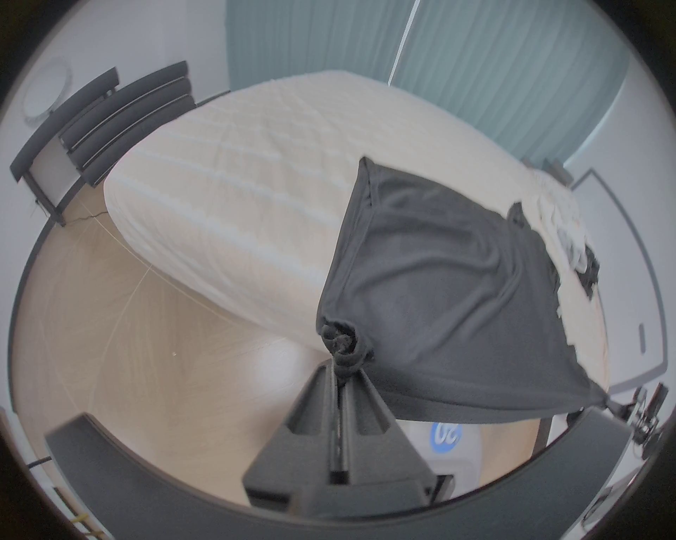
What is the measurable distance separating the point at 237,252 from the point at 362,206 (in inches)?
6.83

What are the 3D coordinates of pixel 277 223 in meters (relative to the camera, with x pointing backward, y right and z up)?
(-0.215, -0.074, 0.058)

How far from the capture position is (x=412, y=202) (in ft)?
0.891

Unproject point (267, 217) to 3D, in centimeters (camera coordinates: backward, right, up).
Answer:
(-21.6, -8.8, 6.7)

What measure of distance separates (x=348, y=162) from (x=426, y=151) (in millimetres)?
265

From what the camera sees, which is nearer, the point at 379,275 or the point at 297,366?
the point at 379,275

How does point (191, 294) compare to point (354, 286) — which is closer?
point (354, 286)

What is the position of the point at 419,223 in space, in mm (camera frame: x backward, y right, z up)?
(-254, 122, 71)

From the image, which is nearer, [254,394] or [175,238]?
[175,238]

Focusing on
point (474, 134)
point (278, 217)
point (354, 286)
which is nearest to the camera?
point (354, 286)

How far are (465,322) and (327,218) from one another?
21.9 cm

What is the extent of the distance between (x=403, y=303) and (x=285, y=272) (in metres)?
0.133

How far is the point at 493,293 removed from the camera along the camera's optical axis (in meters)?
0.222

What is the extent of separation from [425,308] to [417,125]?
2.100ft

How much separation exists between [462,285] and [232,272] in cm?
30.0

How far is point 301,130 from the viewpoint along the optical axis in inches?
12.74

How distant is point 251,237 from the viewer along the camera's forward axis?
0.668 feet

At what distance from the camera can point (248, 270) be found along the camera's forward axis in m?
0.203

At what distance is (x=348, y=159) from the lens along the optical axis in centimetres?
30.1

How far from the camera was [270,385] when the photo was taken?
0.489m

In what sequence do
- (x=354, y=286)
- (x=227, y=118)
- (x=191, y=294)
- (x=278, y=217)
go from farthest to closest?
(x=191, y=294) → (x=227, y=118) → (x=278, y=217) → (x=354, y=286)

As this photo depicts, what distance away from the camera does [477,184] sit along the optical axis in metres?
0.390

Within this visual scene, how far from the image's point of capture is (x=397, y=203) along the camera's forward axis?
10.39 inches
